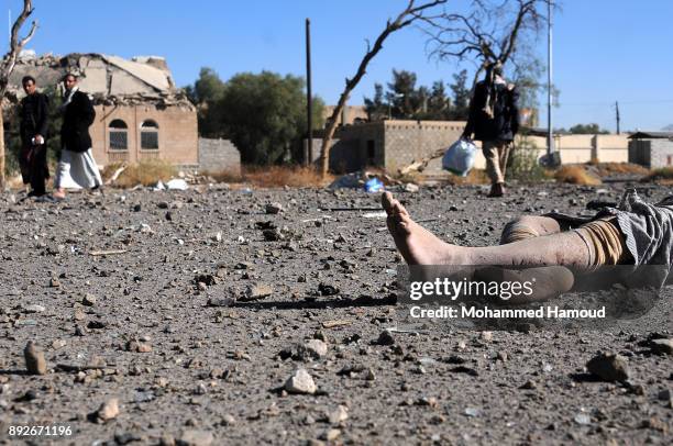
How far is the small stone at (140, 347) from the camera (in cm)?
258.6
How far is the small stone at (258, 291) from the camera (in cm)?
341.0
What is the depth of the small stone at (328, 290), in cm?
349.4
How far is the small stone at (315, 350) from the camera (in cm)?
246.7
